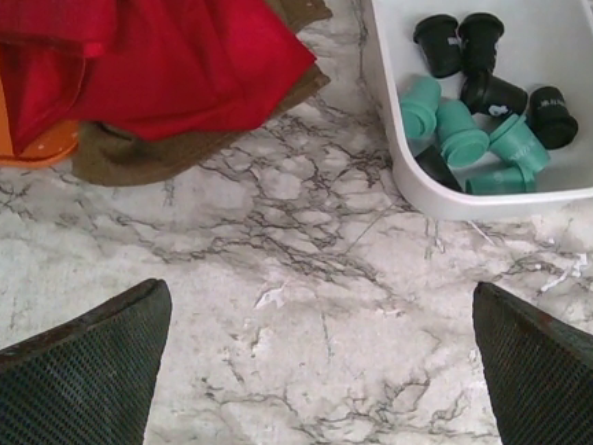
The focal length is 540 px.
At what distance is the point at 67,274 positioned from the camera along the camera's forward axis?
1.210 ft

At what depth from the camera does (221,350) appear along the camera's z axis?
13.89 inches

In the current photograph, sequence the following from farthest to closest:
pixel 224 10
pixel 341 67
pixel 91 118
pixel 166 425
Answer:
pixel 341 67
pixel 224 10
pixel 91 118
pixel 166 425

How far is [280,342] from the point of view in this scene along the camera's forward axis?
14.00 inches

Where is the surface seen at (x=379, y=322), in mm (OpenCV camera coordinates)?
(57, 68, 362)

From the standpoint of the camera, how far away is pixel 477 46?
41.3cm

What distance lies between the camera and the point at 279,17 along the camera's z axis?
432 mm

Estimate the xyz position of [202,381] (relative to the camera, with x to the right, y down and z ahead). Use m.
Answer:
(-0.060, 0.101, 0.346)

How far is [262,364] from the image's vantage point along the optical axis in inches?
13.79

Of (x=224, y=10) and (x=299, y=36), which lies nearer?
(x=224, y=10)

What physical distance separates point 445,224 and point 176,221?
19.4 centimetres

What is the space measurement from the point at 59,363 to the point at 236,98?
12.79 inches

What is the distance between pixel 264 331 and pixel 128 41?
0.196 metres

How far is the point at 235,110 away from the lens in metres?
0.396

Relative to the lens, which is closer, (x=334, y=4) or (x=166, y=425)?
(x=166, y=425)

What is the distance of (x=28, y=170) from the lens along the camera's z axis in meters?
0.395

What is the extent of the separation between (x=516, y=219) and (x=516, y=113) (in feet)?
0.264

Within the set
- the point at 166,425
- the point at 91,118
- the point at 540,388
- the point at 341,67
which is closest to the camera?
the point at 540,388

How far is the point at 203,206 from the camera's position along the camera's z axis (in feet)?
1.275

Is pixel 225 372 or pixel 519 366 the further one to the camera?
pixel 225 372

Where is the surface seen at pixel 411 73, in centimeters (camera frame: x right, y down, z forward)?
(9.3, -12.1, 43.2)

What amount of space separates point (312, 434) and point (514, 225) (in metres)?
0.207

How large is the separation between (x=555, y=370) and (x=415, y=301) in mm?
277
